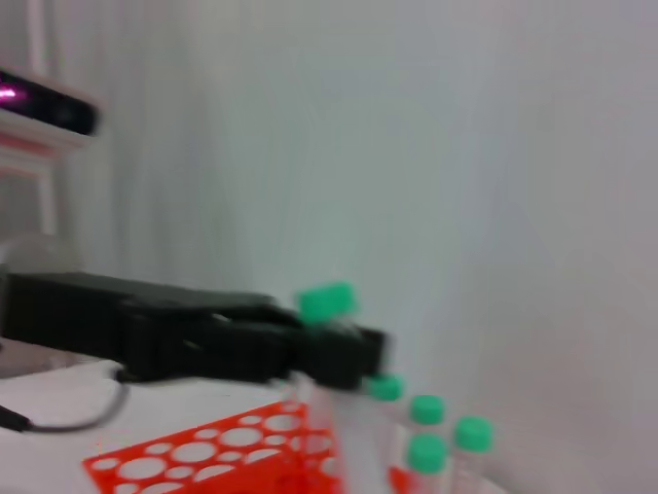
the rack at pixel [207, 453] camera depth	44.5 cm
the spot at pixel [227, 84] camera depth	79.4 cm
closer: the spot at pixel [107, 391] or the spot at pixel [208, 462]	the spot at pixel [208, 462]
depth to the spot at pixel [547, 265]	45.3 cm
